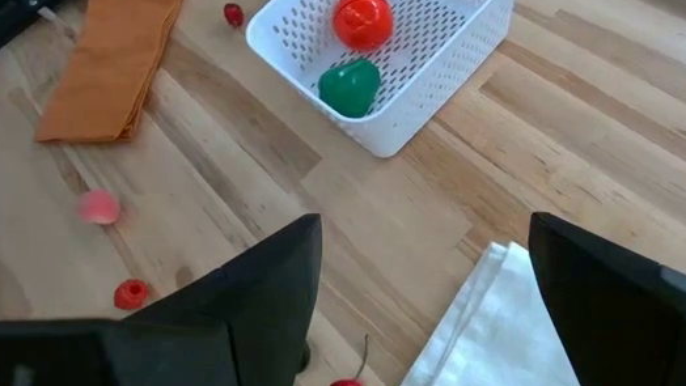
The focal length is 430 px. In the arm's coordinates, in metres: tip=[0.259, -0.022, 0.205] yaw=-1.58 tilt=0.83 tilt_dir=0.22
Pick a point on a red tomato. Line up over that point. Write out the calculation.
Red tomato: at (361, 17)
Going straight down, the gripper lands at: (477, 311)
Offset right in the picture ≈ -0.078 m
Offset up in the picture ≈ 0.241 m
Picture right, in the arm's axes = (cos(yaw), sin(yaw)) = (cos(-1.58), sin(-1.58)) = (-0.009, -1.000)
Picture up, in the arm's axes = (-sin(yaw), cos(yaw)) = (1.000, -0.009)
Move = offset right × picture right + offset up × picture up = -0.078 × (-0.009, -1.000) + 0.241 × (1.000, -0.009) = (0.242, 0.076) m
Goal = tip + move = (0.259, -0.022) + (0.242, 0.076) = (0.501, 0.054) m
Length of the move = √(0.242² + 0.076²) = 0.254 m
Lined up before moving (within 0.02 m)? 0.254 ≥ 0.02, so no
